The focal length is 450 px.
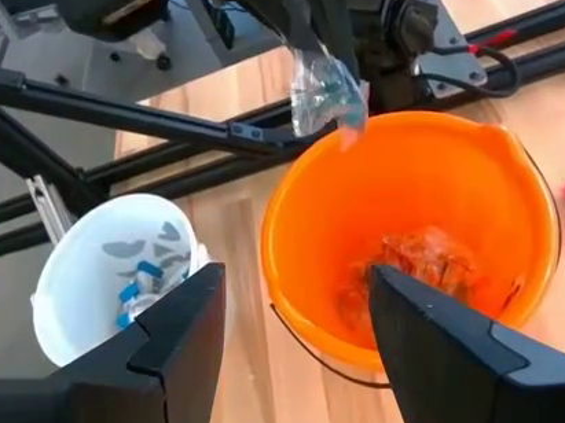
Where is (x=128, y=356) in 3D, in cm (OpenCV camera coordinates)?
(-2.2, 2.0, 6.1)

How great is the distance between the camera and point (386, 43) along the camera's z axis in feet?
1.20

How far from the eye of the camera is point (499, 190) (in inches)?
11.03

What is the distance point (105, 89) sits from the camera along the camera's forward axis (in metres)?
2.05

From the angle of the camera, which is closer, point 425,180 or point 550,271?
point 550,271

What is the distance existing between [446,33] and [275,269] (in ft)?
1.14

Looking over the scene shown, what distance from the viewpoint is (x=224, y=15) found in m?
1.54

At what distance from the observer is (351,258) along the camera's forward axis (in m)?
0.38

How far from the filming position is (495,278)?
11.93 inches

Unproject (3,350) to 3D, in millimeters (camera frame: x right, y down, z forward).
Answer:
(-1018, 509, 1574)

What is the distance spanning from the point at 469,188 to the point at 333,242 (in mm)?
108

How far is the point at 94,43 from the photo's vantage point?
2297mm

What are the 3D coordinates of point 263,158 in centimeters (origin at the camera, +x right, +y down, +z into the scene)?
(-2.1, -5.6, 47.4)

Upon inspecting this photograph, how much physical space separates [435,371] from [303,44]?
15.8 centimetres

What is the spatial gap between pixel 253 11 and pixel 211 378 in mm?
165

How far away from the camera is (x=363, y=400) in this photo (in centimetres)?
34.8

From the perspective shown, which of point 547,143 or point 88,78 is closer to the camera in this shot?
point 547,143

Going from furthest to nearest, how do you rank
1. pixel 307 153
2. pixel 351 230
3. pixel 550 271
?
pixel 351 230
pixel 307 153
pixel 550 271

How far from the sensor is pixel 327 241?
351mm

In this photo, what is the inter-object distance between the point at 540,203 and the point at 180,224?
0.25m

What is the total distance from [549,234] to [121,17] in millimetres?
237

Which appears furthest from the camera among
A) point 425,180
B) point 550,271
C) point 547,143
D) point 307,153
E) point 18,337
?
point 18,337

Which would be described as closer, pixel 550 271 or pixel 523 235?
pixel 550 271
